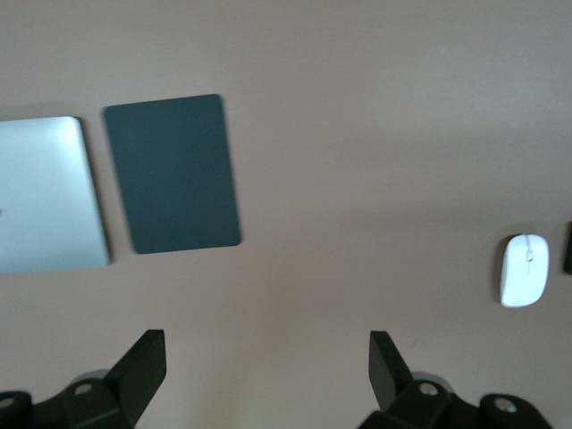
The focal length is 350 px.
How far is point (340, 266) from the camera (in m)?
0.51
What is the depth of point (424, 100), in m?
0.45
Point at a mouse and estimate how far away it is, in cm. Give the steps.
Pixel: (525, 270)
Edges: (501, 270), (549, 270)
Span in the image = 549 - 501 = 48 px
Real span ≈ 6.4 cm
Depth = focal length * real span / span in the image = 350 * 6.4 / 48 = 46.7 cm
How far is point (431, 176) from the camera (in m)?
0.48
